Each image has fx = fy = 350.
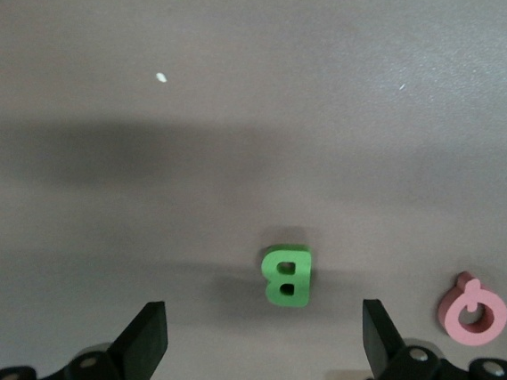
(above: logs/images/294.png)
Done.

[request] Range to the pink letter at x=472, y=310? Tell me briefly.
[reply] The camera is 17.7 cm from the pink letter at x=472, y=310.
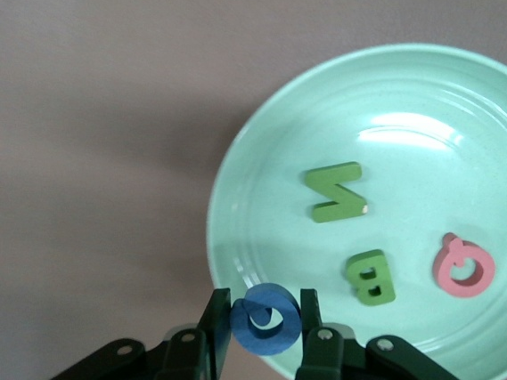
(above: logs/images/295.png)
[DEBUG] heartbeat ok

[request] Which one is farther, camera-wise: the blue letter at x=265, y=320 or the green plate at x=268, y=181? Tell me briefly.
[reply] My answer is the green plate.
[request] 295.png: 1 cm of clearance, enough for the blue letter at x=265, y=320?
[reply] No
